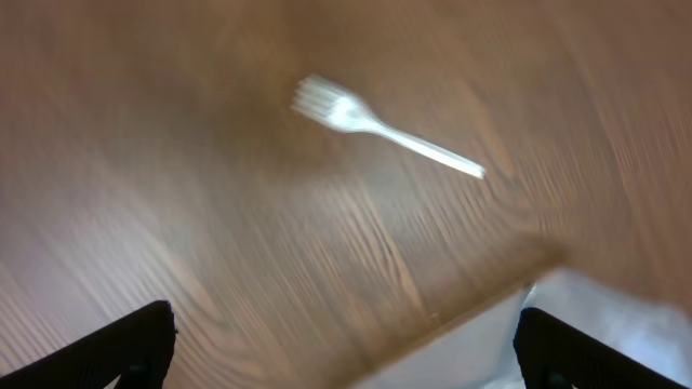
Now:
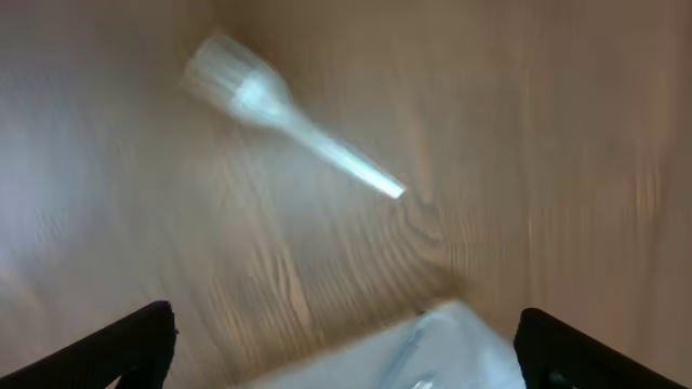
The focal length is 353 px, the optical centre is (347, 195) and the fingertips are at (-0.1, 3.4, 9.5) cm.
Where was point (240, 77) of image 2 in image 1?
[333, 100]
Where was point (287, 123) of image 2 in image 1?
[373, 126]
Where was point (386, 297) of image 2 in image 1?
[489, 273]
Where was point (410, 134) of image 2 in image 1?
[478, 119]
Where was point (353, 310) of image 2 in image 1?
[459, 288]
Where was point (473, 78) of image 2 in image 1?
[522, 58]
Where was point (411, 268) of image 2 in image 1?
[507, 242]
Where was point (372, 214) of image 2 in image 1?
[460, 195]
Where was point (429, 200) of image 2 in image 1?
[512, 175]
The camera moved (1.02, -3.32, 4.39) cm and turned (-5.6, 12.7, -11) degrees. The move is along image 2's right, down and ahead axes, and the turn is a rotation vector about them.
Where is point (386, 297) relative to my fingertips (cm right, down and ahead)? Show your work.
In image 1: (489, 273)
Lens distortion: small
With the camera's turn undone = (489, 273) rotated by (5.6, -12.7, 11) degrees = (390, 251)
Shift in y = 251 - 297 = -46 px
Pixels from centre = 251 - 195 = 56 px
Depth = (focal length * move down - pixels from centre * move ahead) / shift = (353 * (-3.32) - 56 * 4.39) / (-46) = (-1171.96 - 245.84) / (-46) = -1417.8 / (-46) = 30.8 cm
Right of the camera = (x - centre x) * depth / focal length = (386 - 347) * 30.8 / 353 = 3.4 cm
Down from the camera = (y - centre y) * depth / focal length = (297 - 195) * 30.8 / 353 = 8.9 cm
From the fingertips = (right, down, depth) - fingertips = (3.4, 8.9, 30.8) - (-0.1, 3.4, 9.5) = (3.5, 5.5, 21.3) cm
Between the fingers? no
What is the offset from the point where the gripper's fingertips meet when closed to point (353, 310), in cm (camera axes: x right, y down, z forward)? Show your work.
In image 1: (459, 288)
Lens distortion: small
With the camera's turn undone = (459, 288) rotated by (5.6, -12.7, 11) degrees = (361, 260)
Shift in y = 260 - 310 = -50 px
Pixels from centre = 260 - 195 = 65 px
Depth = (focal length * move down - pixels from centre * move ahead) / shift = (353 * (-3.32) - 65 * 4.39) / (-50) = (-1171.96 - 285.35) / (-50) = -1457.31 / (-50) = 29.1 cm
Right of the camera = (x - centre x) * depth / focal length = (353 - 347) * 29.1 / 353 = 0.5 cm
Down from the camera = (y - centre y) * depth / focal length = (310 - 195) * 29.1 / 353 = 9.5 cm
From the fingertips = (right, down, depth) - fingertips = (0.5, 9.5, 29.1) - (-0.1, 3.4, 9.5) = (0.6, 6.1, 19.6) cm
Between the fingers? no
